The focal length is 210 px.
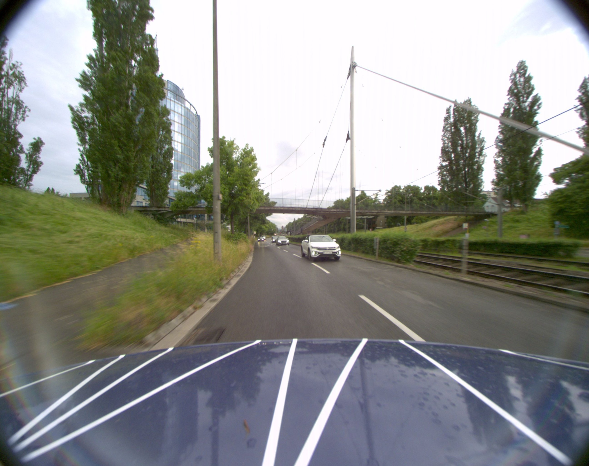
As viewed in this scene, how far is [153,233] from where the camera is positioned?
15.9 meters

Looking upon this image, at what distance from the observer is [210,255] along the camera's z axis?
27.4 feet

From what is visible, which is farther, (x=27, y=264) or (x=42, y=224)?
(x=42, y=224)

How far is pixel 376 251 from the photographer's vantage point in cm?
1125

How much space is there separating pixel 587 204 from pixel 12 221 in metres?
46.9

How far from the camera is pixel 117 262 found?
8.45 metres

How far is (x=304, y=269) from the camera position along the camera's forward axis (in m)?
9.49

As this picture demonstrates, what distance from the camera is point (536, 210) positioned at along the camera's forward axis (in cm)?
3581

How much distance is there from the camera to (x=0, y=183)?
2334 centimetres

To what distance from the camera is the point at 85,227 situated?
418 inches

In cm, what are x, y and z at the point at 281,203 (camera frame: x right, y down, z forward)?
(-205, -445, 2916)

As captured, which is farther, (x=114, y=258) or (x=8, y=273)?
(x=114, y=258)

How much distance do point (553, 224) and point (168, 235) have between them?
4424 cm

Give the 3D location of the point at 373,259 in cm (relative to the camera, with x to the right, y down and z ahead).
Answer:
(459, 140, 1223)

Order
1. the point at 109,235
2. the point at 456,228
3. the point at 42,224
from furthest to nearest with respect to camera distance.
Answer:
the point at 456,228 > the point at 109,235 > the point at 42,224

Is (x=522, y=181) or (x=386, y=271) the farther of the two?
(x=522, y=181)

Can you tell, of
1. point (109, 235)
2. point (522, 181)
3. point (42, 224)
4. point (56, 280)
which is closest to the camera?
point (56, 280)

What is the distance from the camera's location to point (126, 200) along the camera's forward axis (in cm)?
1757

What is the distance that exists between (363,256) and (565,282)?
8135 mm

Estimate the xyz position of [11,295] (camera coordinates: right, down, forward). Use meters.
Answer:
(-5.93, 1.24, 4.31)

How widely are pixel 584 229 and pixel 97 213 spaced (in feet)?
163

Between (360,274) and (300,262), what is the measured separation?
16.0 ft

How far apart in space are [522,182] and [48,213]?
2279 inches
